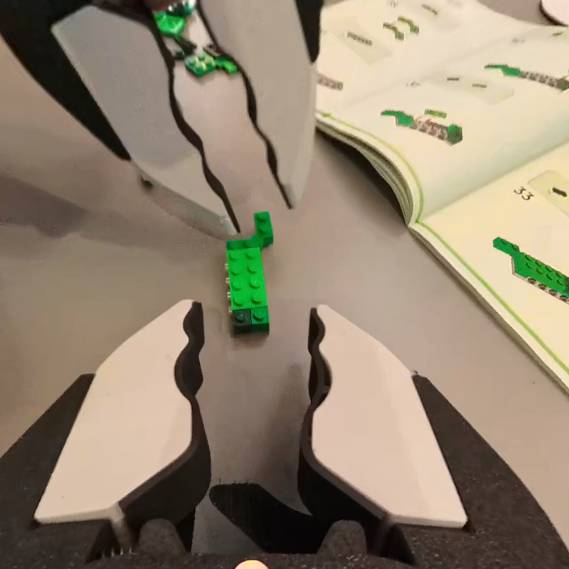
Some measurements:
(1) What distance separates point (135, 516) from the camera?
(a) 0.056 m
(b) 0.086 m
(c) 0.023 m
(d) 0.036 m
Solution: a
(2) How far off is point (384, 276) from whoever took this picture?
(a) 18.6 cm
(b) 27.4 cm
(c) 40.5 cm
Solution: a
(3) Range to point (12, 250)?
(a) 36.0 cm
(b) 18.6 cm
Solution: b
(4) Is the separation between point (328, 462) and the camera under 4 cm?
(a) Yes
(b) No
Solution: b
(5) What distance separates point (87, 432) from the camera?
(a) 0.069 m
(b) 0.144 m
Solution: a
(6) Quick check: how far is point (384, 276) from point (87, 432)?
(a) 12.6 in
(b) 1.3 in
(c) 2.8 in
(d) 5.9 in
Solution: d
